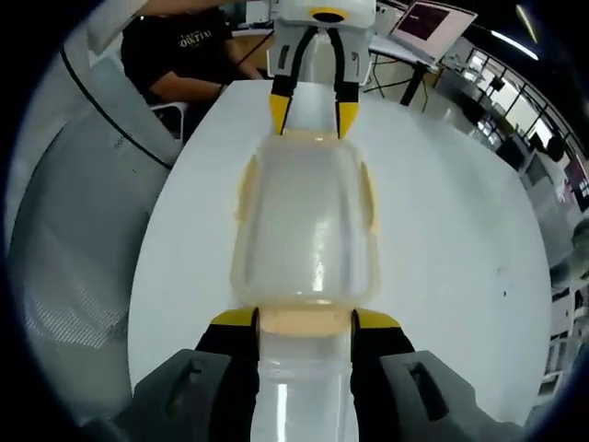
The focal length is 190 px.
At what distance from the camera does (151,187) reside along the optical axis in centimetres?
21.9

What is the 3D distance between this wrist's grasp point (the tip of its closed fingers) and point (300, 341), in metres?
0.065

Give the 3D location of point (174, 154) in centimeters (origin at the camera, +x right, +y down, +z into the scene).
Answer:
(-20.2, -11.1, 24.5)

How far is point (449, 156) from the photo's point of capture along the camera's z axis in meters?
0.332

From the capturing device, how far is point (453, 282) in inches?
7.90

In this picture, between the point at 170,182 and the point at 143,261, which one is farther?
the point at 170,182

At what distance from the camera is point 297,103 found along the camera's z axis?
329 millimetres

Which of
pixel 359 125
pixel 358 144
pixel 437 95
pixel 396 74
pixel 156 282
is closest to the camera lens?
pixel 156 282

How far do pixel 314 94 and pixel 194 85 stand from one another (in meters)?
0.430

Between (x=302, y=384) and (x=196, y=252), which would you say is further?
(x=196, y=252)

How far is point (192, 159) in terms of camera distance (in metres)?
0.244

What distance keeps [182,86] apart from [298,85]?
415 millimetres

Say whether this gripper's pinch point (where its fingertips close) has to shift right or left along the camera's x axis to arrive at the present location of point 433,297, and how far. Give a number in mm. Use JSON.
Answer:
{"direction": "right", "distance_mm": 152}

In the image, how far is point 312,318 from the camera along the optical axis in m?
0.124

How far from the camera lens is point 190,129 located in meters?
0.562

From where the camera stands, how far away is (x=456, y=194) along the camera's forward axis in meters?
0.276

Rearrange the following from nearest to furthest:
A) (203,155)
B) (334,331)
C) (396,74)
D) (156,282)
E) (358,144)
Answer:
(334,331) < (156,282) < (203,155) < (358,144) < (396,74)

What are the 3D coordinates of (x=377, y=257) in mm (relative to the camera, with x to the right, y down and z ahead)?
(83, 37, 202)

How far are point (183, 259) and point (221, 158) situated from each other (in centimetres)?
14.6

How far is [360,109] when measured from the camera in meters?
0.349

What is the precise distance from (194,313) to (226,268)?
60 mm

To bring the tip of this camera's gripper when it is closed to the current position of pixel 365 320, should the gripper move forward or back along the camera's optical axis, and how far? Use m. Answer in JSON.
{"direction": "back", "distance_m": 0.038}

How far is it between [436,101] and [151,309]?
4.315 m

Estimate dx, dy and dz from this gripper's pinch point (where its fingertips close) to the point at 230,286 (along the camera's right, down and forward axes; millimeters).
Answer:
(-82, 6, 49)

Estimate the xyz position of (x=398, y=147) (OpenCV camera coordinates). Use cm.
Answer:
(17.3, -13.8, 30.4)

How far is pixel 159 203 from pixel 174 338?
169 mm

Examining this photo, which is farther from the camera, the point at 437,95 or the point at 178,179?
the point at 437,95
